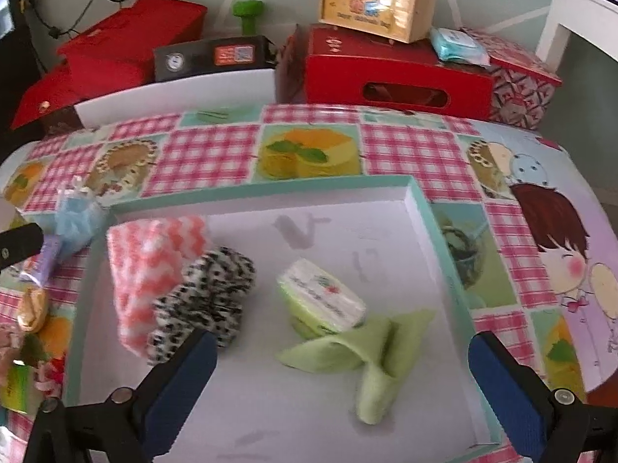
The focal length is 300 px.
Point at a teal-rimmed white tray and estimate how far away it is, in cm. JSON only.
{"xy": [286, 191], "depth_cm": 25.8}
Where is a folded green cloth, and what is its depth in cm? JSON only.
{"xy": [374, 354], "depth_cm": 14.0}
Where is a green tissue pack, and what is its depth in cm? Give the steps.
Position in the image: (323, 297)
Edge pixels: (285, 271), (344, 330)
Span in the image = √((344 - 285)² + (330 - 271)²) = 83 px
Actual span ≈ 4.4 cm
Depth = focal length × actual span / span in the image = 300 × 4.4 / 83 = 15.9 cm
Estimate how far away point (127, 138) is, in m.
0.33
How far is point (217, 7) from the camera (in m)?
0.50
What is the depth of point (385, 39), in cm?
48.3
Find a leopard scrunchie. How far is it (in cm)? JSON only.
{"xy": [207, 299], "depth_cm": 17.8}
